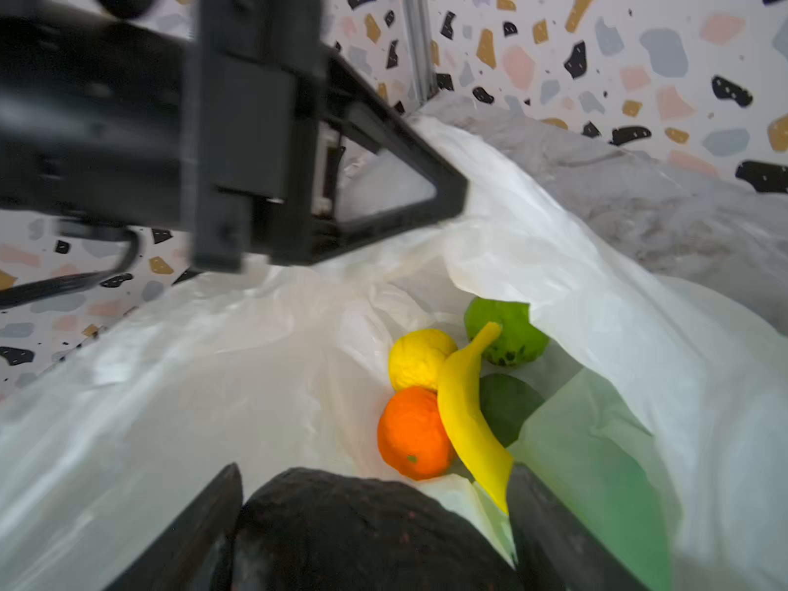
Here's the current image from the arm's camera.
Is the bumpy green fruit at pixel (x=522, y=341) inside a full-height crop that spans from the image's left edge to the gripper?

no

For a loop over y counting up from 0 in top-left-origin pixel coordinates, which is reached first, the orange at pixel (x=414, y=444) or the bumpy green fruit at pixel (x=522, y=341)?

the bumpy green fruit

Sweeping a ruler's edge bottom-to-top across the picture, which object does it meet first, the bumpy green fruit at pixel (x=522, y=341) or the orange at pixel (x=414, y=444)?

the orange

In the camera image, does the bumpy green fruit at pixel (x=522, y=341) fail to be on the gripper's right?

no

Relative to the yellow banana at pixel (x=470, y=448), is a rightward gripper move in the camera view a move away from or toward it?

toward

